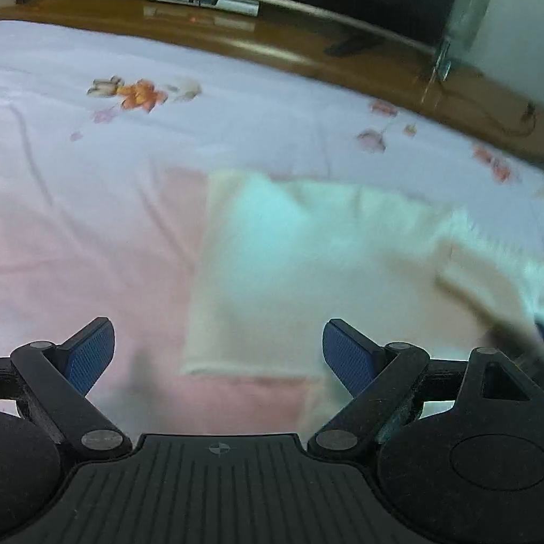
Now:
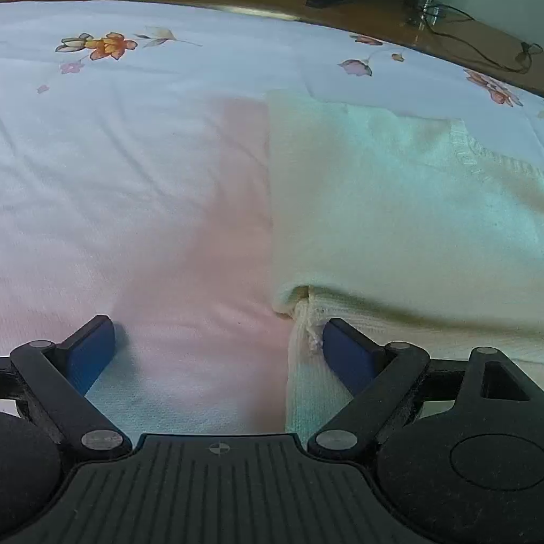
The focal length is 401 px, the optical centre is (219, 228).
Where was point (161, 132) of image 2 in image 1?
[191, 201]
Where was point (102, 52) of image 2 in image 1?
[134, 101]
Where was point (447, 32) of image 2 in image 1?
[457, 90]
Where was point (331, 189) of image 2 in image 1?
[341, 273]
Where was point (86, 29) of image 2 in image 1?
[117, 72]
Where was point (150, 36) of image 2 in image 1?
[179, 88]
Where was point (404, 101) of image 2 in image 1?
[412, 179]
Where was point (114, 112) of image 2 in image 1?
[146, 173]
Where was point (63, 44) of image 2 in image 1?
[95, 86]
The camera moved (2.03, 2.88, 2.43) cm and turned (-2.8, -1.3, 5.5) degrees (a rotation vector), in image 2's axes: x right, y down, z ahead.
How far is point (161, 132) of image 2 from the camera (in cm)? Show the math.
Same point in image 1: (191, 201)
Lens distortion: small
Without the rotation = (191, 201) rotated by (2.8, 1.3, -5.5) degrees = (197, 184)
Parallax in y = 184 − 132 = 52 px
Pixels from centre = 184 − 228 = -44 px
Depth = (focal length × move down − pixels from centre × move ahead) ÷ parallax = (401 × 2.88 − (-44) × 2.43) ÷ 52 = (1154.88 − (-106.92)) ÷ 52 = 1261.8 ÷ 52 = 24.3 cm
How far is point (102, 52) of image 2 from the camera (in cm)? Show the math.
Same point in image 1: (134, 101)
Lens distortion: too large to triangulate
Depth ≈ 30.4 cm
